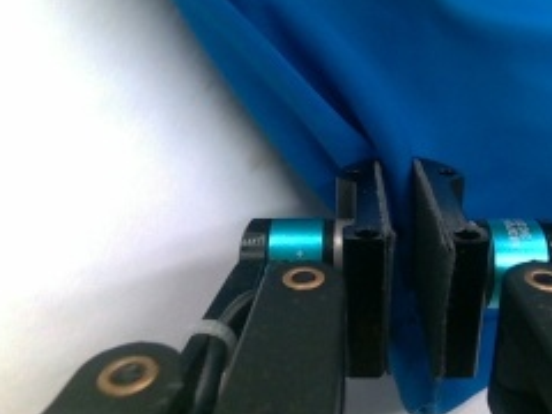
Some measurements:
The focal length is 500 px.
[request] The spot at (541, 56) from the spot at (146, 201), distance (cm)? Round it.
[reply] around 13 cm
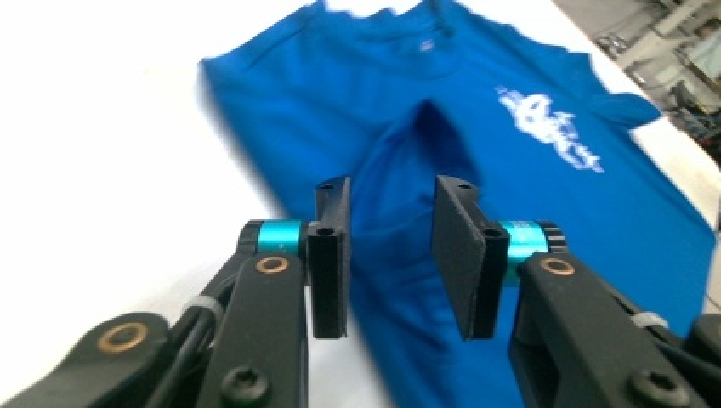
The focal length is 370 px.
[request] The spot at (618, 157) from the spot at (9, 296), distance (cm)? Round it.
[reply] around 37 cm
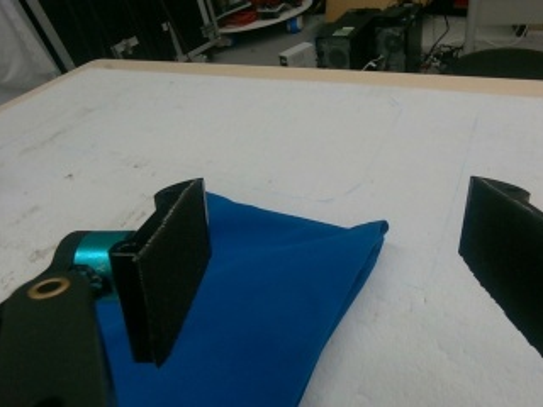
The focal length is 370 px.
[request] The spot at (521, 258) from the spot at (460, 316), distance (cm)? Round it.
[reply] around 14 cm
